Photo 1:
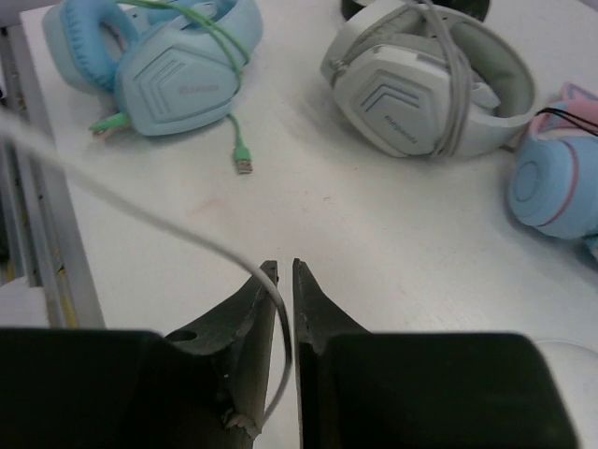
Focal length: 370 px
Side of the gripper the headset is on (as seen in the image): right
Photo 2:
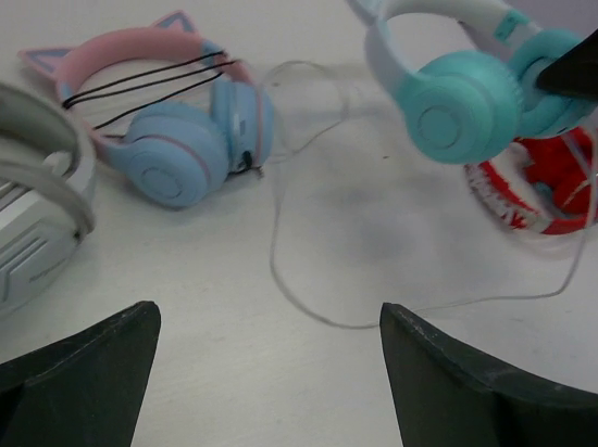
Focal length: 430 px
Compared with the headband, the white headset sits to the left in the photo.
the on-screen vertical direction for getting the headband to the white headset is down
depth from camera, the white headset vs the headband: closer
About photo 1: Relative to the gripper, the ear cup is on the right.
